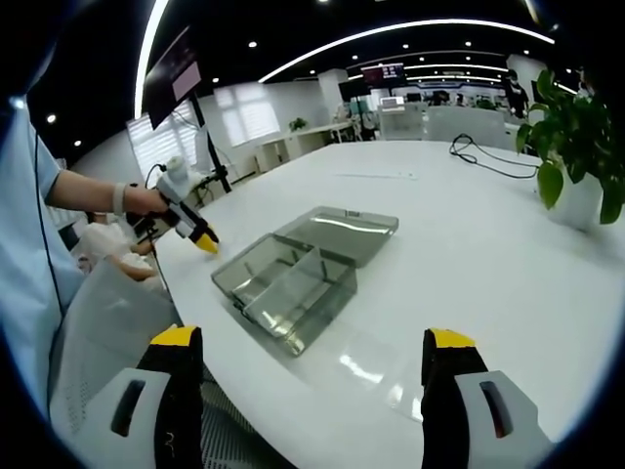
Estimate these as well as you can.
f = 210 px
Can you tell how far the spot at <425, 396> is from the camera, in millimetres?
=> Roughly 60 mm
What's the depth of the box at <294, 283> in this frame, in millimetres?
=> Roughly 230 mm
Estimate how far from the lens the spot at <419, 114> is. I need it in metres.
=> Roughly 1.526 m
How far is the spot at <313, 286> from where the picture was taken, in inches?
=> Roughly 10.2 in
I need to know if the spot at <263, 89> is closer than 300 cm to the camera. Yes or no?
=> No
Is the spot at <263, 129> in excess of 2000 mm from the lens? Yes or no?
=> Yes
